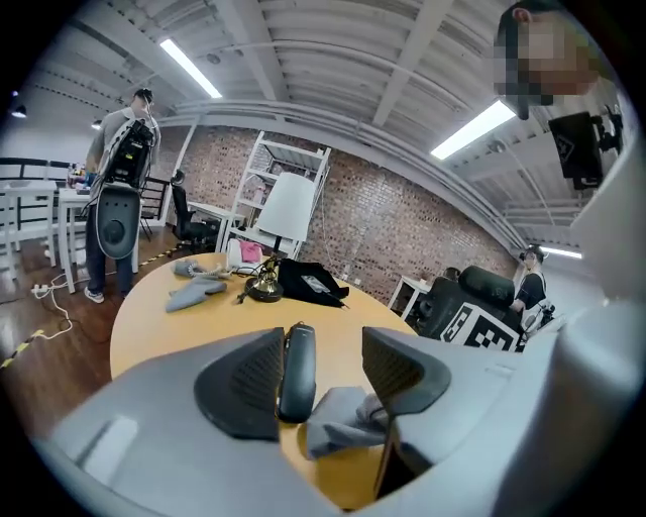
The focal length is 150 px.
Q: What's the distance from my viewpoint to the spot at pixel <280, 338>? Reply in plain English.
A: Its depth is about 10.1 cm.
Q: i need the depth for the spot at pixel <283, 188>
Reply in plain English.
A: Looks like 38.7 cm.
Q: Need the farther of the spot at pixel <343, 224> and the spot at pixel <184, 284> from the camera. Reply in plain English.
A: The spot at pixel <343, 224> is the more distant one.
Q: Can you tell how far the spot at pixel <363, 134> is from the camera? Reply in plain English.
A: Roughly 184.5 cm.
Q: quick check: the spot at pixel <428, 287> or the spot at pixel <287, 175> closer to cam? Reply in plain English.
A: The spot at pixel <287, 175> sits closer.
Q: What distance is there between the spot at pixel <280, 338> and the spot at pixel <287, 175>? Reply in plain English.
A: Estimated: 40.7 cm.
